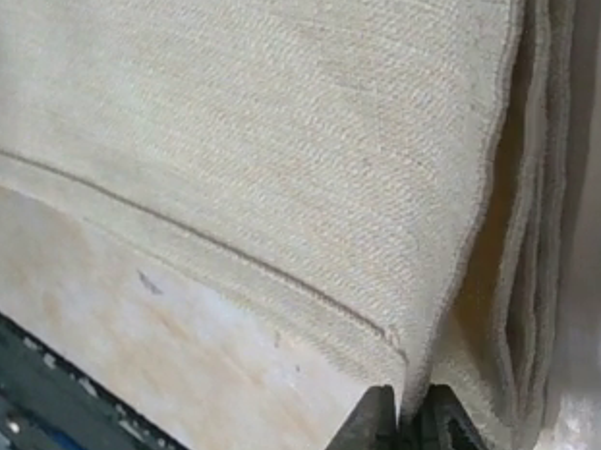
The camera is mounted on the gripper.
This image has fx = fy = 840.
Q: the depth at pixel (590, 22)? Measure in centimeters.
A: 10.7
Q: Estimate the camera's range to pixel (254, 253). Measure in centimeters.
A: 19.6
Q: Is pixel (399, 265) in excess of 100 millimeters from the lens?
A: yes
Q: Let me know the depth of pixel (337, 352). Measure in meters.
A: 0.188
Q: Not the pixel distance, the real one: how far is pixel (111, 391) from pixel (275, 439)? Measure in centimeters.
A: 11.8
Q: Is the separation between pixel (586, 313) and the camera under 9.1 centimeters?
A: no
